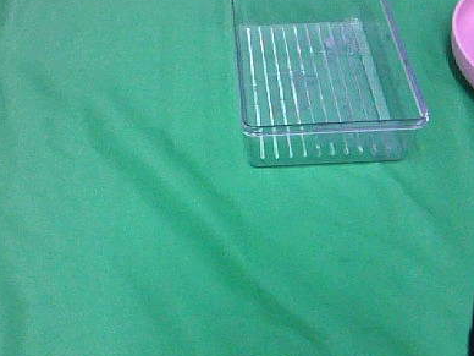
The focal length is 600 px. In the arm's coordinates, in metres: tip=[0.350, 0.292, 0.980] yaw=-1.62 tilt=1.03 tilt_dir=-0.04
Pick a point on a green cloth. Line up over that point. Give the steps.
Green cloth: pixel (208, 316)
Going straight down, the gripper lands: below the picture
Offset right in the picture ~ -0.010 m
Offset up in the picture ~ 0.111 m
Picture right, in the arm's axes = (cos(yaw), sin(yaw)) = (cos(-1.62), sin(-1.62)) = (-0.049, -0.999)
Picture up, in the arm's axes = (-sin(yaw), cos(yaw)) = (0.999, -0.049)
Move = offset right * picture right + offset up * picture up = -0.010 * (-0.049, -0.999) + 0.111 * (0.999, -0.049) = (0.111, 0.005) m
Target = tip + move = (0.350, 0.292) + (0.111, 0.005) = (0.461, 0.297) m
Distance to move = sqrt(0.111**2 + 0.005**2) = 0.111 m
Lined up before the move (within 0.02 m)? 0.111 >= 0.02, so no
